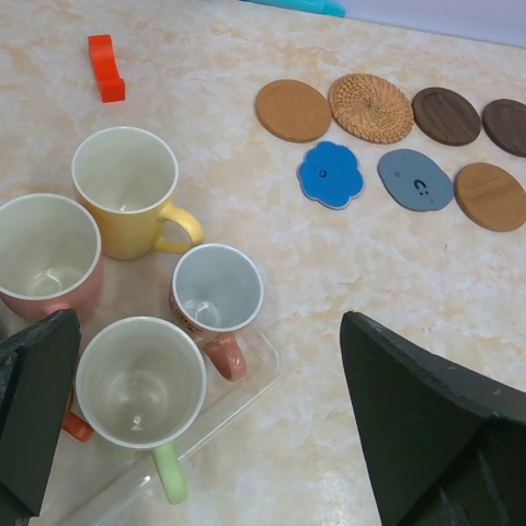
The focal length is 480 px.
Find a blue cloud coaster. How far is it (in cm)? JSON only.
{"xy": [329, 172], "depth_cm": 51.8}
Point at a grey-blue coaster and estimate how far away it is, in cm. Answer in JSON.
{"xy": [419, 185], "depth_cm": 53.0}
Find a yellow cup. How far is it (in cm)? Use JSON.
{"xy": [125, 167], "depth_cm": 40.8}
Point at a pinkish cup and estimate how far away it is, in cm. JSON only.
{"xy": [216, 287], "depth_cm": 40.4}
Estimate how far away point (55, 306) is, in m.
0.317
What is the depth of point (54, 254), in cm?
40.5
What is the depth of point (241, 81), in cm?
55.8
